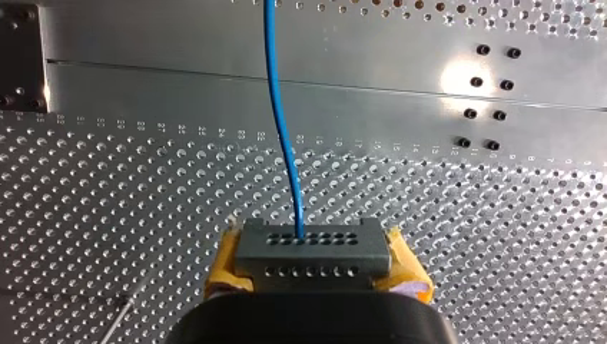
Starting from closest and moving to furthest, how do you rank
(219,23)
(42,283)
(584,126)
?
(219,23) < (584,126) < (42,283)

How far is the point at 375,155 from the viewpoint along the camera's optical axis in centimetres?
44.5

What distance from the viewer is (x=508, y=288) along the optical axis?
19.48 inches

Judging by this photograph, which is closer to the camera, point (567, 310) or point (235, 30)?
point (235, 30)

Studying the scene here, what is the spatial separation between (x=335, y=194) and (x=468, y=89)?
0.168 metres

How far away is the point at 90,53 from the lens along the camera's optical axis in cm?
41.2

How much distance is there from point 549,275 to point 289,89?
35.7 cm

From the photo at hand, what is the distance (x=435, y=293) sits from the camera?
1.623 ft

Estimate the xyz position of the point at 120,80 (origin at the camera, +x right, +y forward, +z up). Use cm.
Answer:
(-17.9, 42.0, 10.0)

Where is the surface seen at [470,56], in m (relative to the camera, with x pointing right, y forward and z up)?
(0.158, 0.416, 0.122)

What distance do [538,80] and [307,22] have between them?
233mm

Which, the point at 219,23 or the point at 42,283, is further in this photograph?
the point at 42,283

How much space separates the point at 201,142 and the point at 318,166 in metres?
0.123

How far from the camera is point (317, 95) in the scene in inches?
16.75

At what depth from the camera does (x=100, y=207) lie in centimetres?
45.9

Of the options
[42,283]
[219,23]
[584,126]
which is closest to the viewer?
[219,23]

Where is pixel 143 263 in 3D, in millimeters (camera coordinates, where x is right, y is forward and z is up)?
(-179, 479, -87)

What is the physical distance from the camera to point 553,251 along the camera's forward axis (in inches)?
18.91

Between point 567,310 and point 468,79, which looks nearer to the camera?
point 468,79

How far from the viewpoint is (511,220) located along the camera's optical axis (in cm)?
46.8

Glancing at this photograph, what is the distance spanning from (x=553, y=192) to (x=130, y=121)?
44.4 cm

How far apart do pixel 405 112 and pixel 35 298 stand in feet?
1.506

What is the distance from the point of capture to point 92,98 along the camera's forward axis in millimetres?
424
